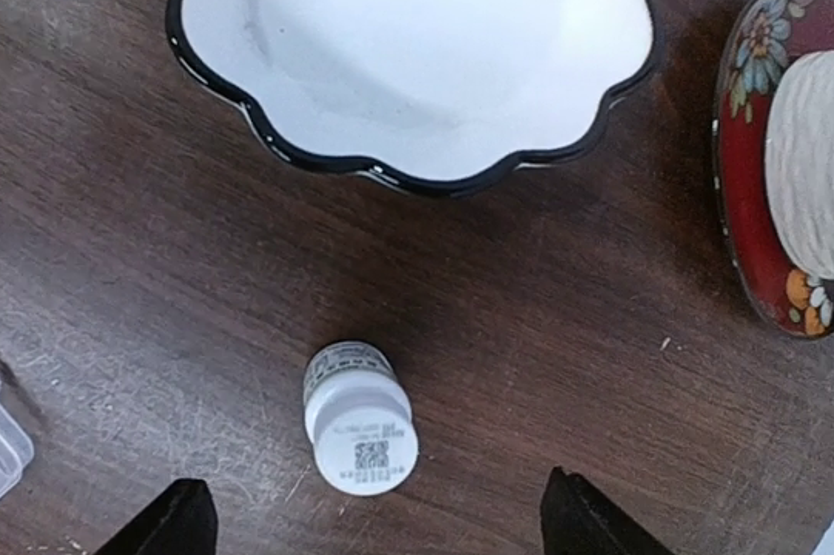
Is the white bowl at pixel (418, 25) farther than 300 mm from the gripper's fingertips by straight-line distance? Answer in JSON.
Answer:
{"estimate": false}
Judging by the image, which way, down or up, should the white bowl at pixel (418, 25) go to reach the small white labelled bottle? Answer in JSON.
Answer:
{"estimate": "down"}
